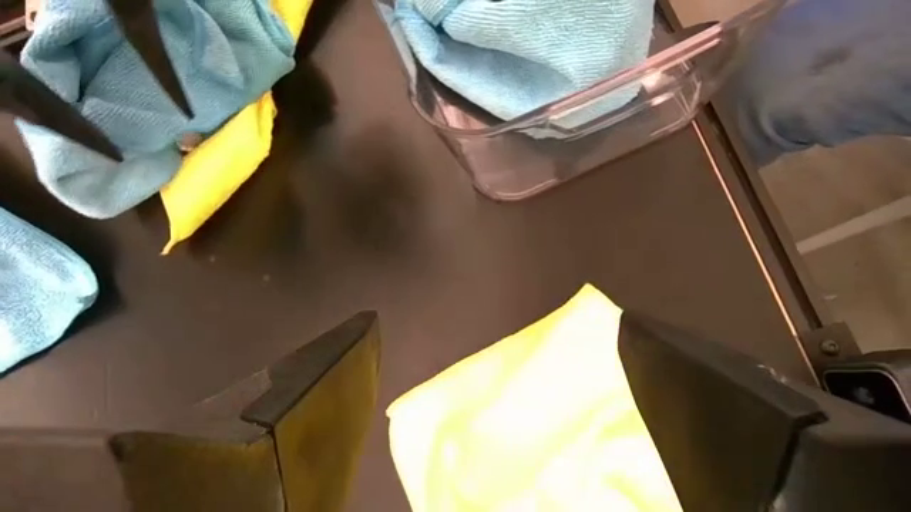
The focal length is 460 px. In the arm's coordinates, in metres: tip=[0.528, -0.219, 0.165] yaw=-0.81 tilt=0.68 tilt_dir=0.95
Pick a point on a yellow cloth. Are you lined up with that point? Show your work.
Yellow cloth: at (527, 425)
Where the gripper would land if lowered vertically: (519, 380)
Error right in the image ≈ 0.003 m
Error up in the image ≈ -0.023 m
Image right, in the arm's axes = (cos(yaw), sin(yaw)) = (cos(-0.81), sin(-0.81)) = (0.689, -0.724)
Image up, in the arm's axes = (-sin(yaw), cos(yaw)) = (0.724, 0.689)
Move = error right × image right + error up × image up = 0.003 × (0.689, -0.724) + (-0.023) × (0.724, 0.689) = (-0.015, -0.018) m
New position = tip + move = (0.528, -0.219) + (-0.015, -0.018) = (0.513, -0.237) m
Length of the move = √((-0.015)² + (-0.018)²) = 0.023 m
Lined up (within 0.02 m)? 0.023 ≥ 0.02, so no
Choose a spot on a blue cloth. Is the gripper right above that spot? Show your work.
Blue cloth: at (86, 86)
Where the gripper would land if lowered vertically: (519, 380)
Error right in the image ≈ -0.213 m
Error up in the image ≈ 0.143 m
Image right, in the arm's axes = (cos(yaw), sin(yaw)) = (cos(-0.81), sin(-0.81)) = (0.689, -0.724)
Image up, in the arm's axes = (-sin(yaw), cos(yaw)) = (0.724, 0.689)
Move = error right × image right + error up × image up = -0.213 × (0.689, -0.724) + 0.143 × (0.724, 0.689) = (-0.043, 0.253) m
New position = tip + move = (0.528, -0.219) + (-0.043, 0.253) = (0.485, 0.034) m
Length of the move = √((-0.043)² + 0.253²) = 0.257 m
Lined up (within 0.02 m)? 0.257 ≥ 0.02, so no
